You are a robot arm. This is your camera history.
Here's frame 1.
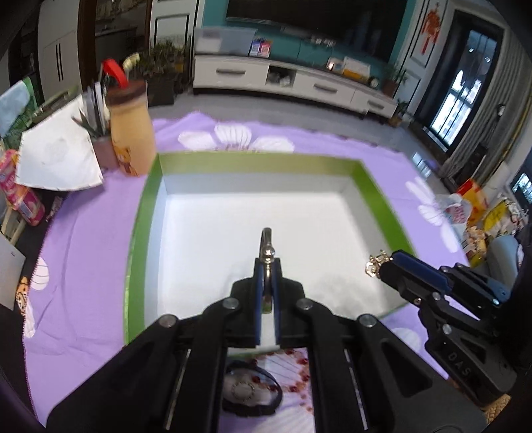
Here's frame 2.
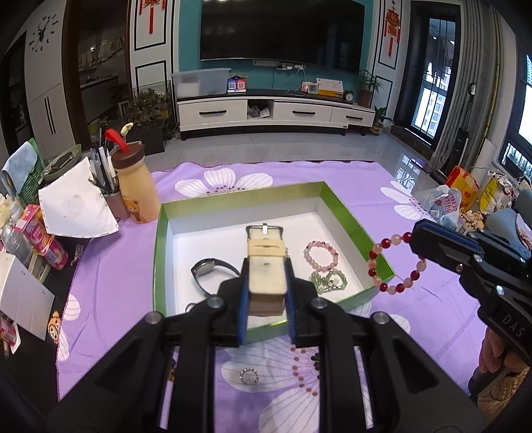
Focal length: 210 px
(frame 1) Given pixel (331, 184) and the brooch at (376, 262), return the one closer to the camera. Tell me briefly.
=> The brooch at (376, 262), I think.
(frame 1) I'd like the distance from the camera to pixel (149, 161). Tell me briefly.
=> Roughly 27.1 centimetres from the viewpoint.
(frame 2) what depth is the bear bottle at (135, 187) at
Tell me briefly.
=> That's 29.8 centimetres.
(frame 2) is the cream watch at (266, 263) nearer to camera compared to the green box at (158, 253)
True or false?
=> True
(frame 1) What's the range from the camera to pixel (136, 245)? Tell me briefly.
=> Somewhere near 14.2 centimetres.
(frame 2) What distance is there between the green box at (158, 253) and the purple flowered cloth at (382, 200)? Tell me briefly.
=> I get 48.3 centimetres.
